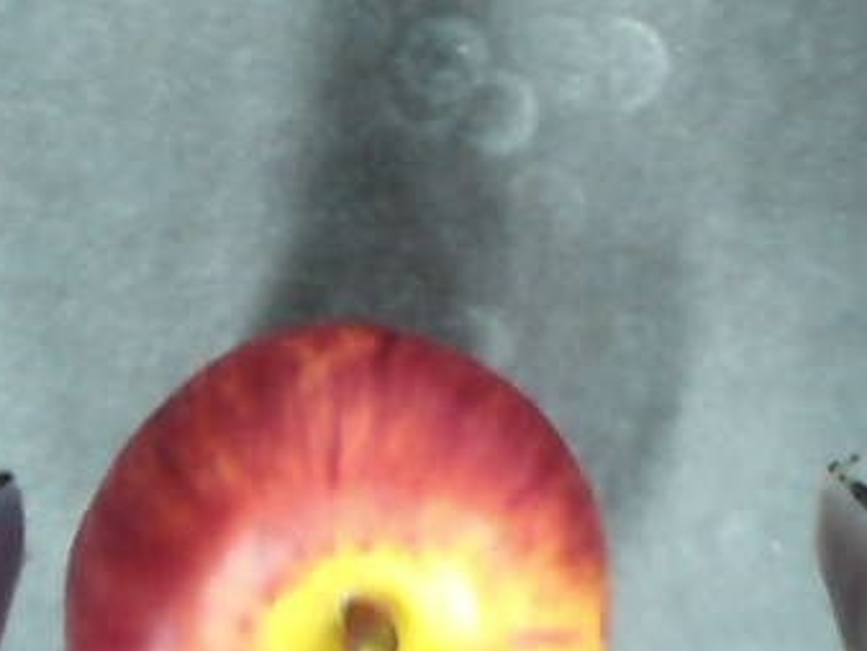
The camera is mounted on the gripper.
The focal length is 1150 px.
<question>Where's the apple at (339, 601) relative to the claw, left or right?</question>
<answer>Compared with the jaws, the apple at (339, 601) is off to the left.</answer>
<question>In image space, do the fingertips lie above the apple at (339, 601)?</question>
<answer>Yes.</answer>
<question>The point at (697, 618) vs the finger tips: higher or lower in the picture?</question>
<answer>The point at (697, 618) is lower in the picture.</answer>
